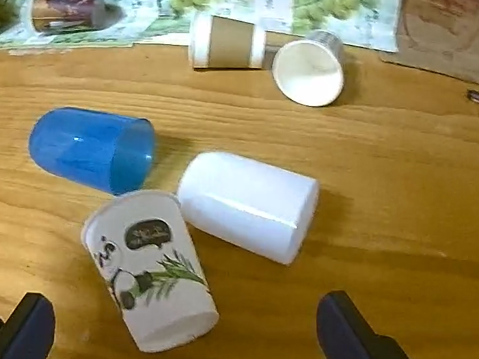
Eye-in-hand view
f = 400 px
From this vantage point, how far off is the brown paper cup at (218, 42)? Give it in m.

approx. 0.427 meters

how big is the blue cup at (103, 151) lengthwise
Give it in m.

approx. 0.112 meters

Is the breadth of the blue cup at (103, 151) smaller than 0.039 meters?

no

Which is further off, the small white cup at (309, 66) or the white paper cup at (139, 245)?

the small white cup

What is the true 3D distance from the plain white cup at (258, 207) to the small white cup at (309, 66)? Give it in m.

approx. 0.200 meters

